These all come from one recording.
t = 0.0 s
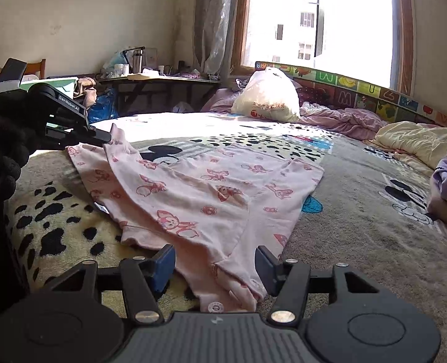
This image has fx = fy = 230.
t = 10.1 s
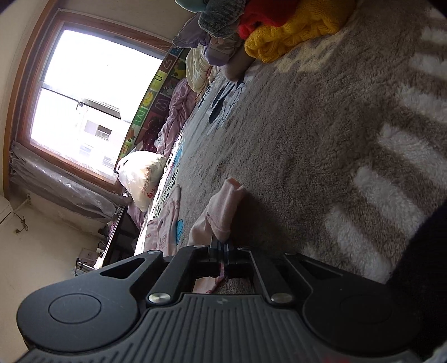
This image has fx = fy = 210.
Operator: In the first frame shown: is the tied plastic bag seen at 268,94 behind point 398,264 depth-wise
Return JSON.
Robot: {"result": true}
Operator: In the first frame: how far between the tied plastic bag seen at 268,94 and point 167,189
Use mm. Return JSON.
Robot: {"result_mm": 1117}
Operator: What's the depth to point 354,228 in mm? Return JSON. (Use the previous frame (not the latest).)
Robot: {"result_mm": 255}
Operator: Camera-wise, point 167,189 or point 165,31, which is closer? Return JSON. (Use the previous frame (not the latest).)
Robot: {"result": "point 167,189"}
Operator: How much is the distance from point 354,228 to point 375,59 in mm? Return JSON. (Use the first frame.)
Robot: {"result_mm": 1826}
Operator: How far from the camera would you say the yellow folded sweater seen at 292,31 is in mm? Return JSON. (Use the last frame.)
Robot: {"result_mm": 150}
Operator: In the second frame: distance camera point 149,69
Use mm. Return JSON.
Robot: {"result_mm": 1543}
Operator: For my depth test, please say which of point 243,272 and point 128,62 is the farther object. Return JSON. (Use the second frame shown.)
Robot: {"result": "point 128,62"}
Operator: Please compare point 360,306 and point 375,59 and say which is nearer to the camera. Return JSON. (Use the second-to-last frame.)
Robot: {"result": "point 360,306"}
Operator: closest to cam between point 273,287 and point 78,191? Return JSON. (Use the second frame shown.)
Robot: {"result": "point 273,287"}
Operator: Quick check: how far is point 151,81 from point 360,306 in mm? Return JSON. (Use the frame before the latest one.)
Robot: {"result_mm": 1622}
